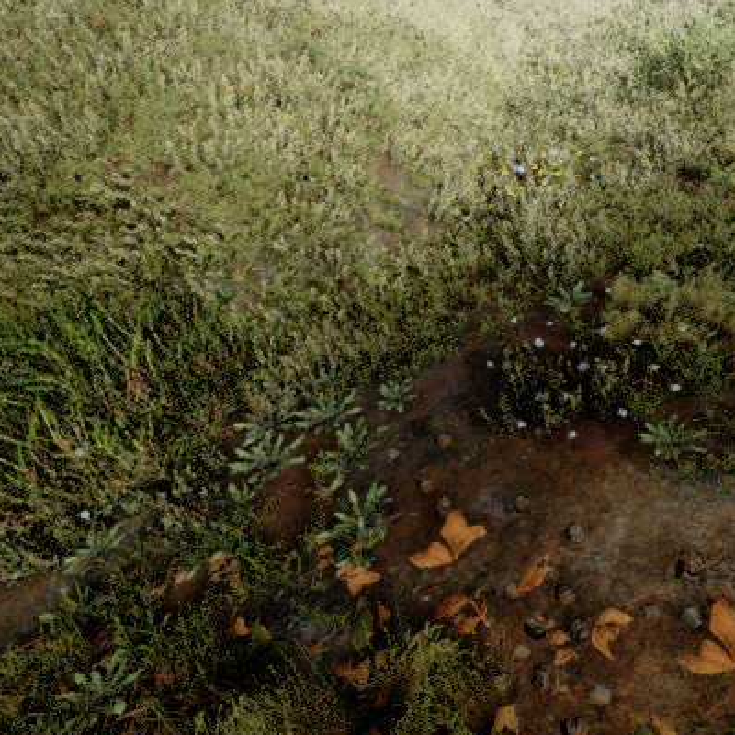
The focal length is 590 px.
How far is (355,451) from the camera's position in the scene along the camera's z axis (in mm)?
2421

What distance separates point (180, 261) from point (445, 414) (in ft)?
6.21

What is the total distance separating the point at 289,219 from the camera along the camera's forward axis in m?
3.39

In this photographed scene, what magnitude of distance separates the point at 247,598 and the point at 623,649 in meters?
1.21

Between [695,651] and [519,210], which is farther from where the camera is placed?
[519,210]

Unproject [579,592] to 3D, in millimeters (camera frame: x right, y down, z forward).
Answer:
(614, 647, 1618)

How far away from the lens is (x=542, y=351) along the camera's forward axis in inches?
100.0

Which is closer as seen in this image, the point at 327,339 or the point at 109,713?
the point at 109,713

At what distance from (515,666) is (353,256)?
2.41m

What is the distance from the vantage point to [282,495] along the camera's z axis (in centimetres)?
235

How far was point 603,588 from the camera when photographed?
1.60 m

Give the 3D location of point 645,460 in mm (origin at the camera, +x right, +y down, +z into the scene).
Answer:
(892, 296, 1783)

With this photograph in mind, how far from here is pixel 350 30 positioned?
16.9 feet

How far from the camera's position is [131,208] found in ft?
11.6

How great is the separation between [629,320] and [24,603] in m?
2.68

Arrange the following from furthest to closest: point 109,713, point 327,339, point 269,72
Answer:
point 269,72
point 327,339
point 109,713

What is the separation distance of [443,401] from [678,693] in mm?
1402

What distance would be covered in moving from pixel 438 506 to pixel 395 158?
2.63 metres

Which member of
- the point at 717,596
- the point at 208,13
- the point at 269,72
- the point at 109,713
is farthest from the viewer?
the point at 208,13

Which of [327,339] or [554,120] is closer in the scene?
[327,339]

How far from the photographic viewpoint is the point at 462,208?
3.85m

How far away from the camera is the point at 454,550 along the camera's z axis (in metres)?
1.86

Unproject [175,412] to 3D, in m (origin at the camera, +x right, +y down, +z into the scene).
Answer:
(-0.90, 0.22, 2.91)
